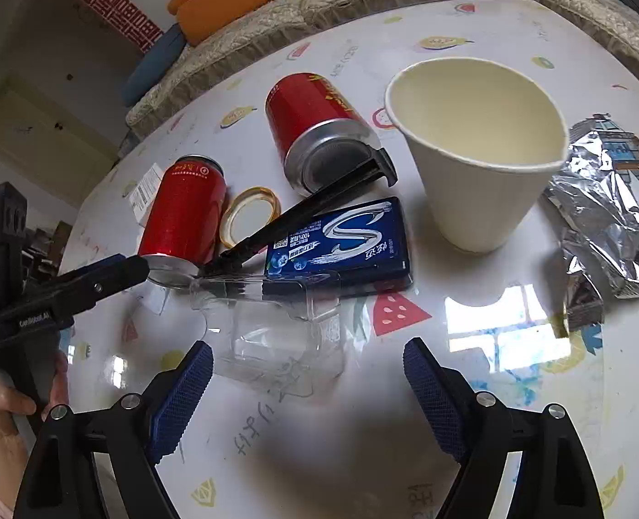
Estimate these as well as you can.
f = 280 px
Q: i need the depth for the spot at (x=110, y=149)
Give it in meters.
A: Close to 2.370 meters.
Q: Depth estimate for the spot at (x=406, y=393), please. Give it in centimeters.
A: Approximately 13.3 centimeters.
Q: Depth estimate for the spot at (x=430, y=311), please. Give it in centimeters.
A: 14.5 centimeters or so.
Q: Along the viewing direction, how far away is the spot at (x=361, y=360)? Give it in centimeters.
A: 15.1 centimeters.
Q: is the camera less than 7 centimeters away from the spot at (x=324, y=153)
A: Nope
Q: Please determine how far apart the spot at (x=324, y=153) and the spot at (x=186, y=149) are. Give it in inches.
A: About 12.6 inches apart.
